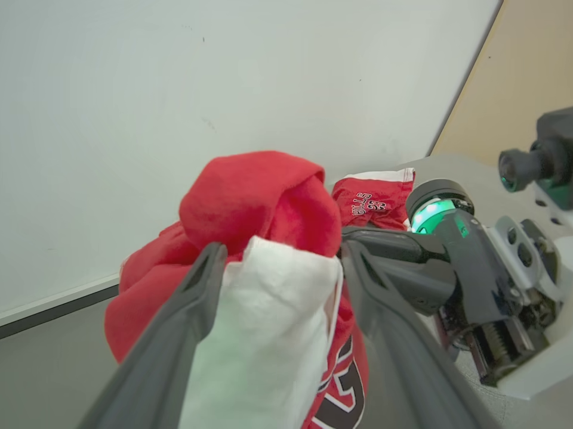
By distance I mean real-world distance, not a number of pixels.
What's the as-the-crow-flies distance from point (105, 280) to point (553, 310)? Tell me briefly.
Straight line: 81.0 centimeters.
Depth comparison between point (307, 165) and point (561, 66): which is farther? Tell me briefly.
I think point (561, 66).
How far away from the viewer does point (62, 277) sit? Tell me briefly.
61.6 centimeters or so.
How far away from the viewer does point (298, 97) sit? Tell me briefly.
Roughly 82.4 centimeters.
what depth is point (401, 112) at
Tell me briefly.
Looks like 125.5 centimeters.
